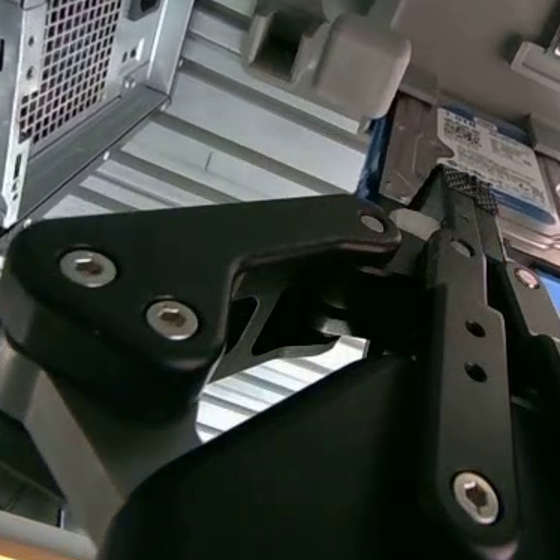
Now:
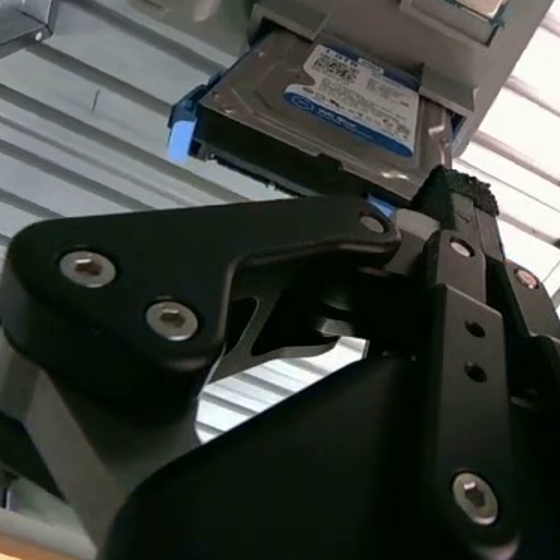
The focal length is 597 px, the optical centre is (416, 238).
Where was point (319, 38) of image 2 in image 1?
[438, 101]
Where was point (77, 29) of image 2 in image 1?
[195, 97]
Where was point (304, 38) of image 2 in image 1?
[425, 102]
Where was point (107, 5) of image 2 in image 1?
[224, 73]
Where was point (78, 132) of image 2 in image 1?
[190, 190]
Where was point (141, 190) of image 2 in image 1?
hidden
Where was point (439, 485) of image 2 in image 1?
on the gripper
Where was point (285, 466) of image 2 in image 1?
on the gripper
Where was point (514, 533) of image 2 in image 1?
on the gripper
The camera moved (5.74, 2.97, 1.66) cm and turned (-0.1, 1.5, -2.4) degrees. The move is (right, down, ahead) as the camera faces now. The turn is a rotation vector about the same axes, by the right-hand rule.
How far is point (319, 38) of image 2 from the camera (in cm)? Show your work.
Match in image 1: (438, 101)
Lens distortion: small
Corrected for the turn = (438, 101) rotated by (0.1, -1.5, 2.4) degrees = (428, 101)
Shift in x = 428 - 319 = 109 px
Pixels from centre = 428 - 416 = 12 px
Depth = (focal length × move right - pixels from centre × move ahead) / shift = (597 × 5.74 - 12 × 1.66) / 109 = (3426.78 - 19.92) / 109 = 3406.86 / 109 = 31.3 cm
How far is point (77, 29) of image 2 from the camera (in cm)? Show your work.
Match in image 1: (195, 97)
Lens distortion: small
Corrected for the turn = (195, 97) rotated by (0.1, -1.5, 2.4) degrees = (183, 85)
Shift in x = 183 - 77 = 106 px
Pixels from centre = 183 - 416 = -233 px
Depth = (focal length × move right - pixels from centre × move ahead) / shift = (597 × 5.74 - (-233) × 1.66) / 106 = (3426.78 - (-386.78)) / 106 = 3813.56 / 106 = 36.0 cm
